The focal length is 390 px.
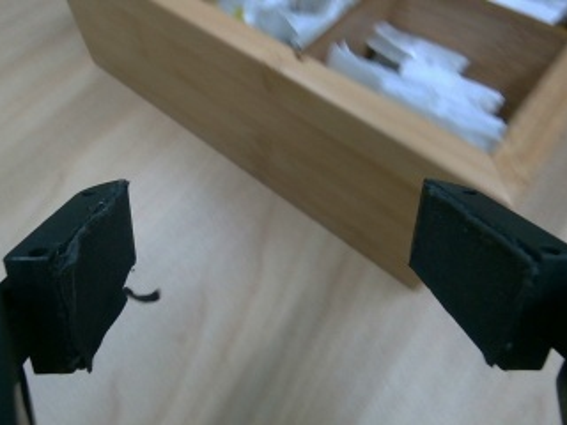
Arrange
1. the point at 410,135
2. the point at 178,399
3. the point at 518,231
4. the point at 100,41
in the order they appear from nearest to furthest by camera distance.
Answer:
1. the point at 518,231
2. the point at 410,135
3. the point at 178,399
4. the point at 100,41

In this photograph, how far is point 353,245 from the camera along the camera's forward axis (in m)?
0.179

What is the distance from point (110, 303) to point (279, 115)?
9.6 cm

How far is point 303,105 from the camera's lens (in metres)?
0.135

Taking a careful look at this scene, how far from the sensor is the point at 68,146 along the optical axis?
0.661 ft

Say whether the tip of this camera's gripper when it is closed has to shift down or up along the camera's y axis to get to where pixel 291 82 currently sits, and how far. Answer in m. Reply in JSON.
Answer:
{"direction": "up", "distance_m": 0.039}

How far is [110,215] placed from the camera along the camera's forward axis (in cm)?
7.7

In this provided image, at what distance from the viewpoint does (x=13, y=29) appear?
248 mm

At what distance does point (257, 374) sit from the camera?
152mm

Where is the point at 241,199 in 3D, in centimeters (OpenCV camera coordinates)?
(-2.1, -0.7, 19.1)

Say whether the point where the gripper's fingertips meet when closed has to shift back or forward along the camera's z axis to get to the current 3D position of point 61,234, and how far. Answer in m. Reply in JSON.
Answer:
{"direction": "back", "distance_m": 0.044}

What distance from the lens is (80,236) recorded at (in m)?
0.067

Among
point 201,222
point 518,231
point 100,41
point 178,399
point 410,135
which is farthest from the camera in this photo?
point 100,41

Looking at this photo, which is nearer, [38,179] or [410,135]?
[410,135]

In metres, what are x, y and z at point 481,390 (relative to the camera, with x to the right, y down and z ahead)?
(0.076, 0.069, 0.156)

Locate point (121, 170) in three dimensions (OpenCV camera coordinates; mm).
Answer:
(-86, -22, 196)

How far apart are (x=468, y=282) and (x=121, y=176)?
6.80 inches

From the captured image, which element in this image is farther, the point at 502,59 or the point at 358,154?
the point at 502,59

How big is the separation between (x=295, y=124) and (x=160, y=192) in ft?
0.274

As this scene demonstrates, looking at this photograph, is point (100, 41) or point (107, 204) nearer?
point (107, 204)

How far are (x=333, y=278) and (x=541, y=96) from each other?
0.100 m

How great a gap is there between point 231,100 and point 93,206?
0.101 metres

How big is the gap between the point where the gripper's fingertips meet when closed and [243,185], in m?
0.090

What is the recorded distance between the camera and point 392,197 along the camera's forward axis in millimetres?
139

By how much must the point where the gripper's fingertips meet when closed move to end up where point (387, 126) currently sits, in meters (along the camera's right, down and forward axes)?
(0.037, -0.022, 0.013)

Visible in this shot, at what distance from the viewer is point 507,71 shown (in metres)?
0.164
